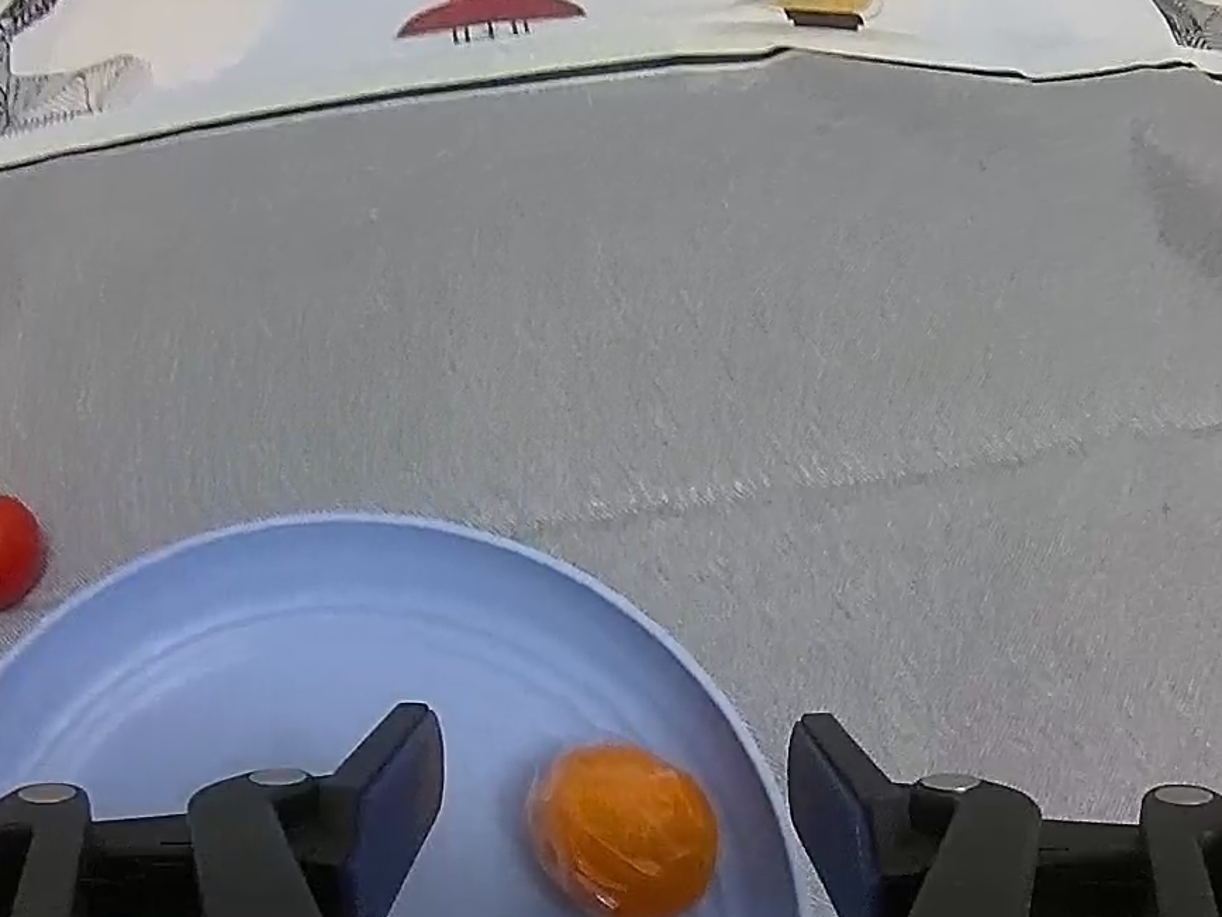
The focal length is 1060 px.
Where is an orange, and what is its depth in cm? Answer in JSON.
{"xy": [628, 852], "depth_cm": 19.5}
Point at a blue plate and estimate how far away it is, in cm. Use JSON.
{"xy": [234, 655], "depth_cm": 24.7}
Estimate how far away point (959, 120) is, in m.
0.389
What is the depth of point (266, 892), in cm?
7.5
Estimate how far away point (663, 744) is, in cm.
22.9
